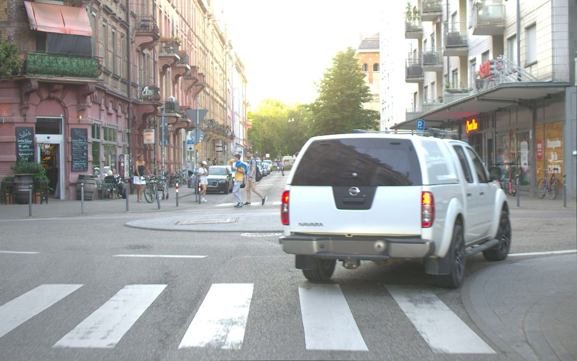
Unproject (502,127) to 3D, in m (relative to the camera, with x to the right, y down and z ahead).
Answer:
(9.07, -2.06, 43.28)

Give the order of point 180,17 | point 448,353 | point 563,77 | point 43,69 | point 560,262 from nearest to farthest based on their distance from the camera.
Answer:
point 448,353
point 560,262
point 563,77
point 43,69
point 180,17

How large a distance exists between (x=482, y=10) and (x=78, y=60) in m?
15.7

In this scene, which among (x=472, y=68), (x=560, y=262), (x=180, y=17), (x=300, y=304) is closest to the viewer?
(x=300, y=304)

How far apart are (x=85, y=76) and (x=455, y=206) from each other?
93.0ft

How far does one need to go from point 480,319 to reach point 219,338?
2.73 meters

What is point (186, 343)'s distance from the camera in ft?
27.5

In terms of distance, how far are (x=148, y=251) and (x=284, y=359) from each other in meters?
9.06

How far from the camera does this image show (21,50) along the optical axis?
32.9 meters

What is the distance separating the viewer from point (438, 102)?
54.7m

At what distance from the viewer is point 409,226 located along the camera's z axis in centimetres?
1071

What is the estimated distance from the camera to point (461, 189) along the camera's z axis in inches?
466

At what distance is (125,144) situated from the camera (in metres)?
46.7

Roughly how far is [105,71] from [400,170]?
2904 centimetres

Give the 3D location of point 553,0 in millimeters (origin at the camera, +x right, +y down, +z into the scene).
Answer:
(8530, -5618, 32966)

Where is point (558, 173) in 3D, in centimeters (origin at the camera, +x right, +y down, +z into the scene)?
(894, -11, 3382)

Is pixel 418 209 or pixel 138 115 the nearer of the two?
pixel 418 209

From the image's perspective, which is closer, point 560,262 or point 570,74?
point 560,262

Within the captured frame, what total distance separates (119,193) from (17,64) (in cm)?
718

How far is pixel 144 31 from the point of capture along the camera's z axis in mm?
50769

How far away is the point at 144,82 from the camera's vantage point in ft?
165

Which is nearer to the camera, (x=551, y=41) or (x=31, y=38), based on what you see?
(x=551, y=41)

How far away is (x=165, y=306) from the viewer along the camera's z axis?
10.5 metres
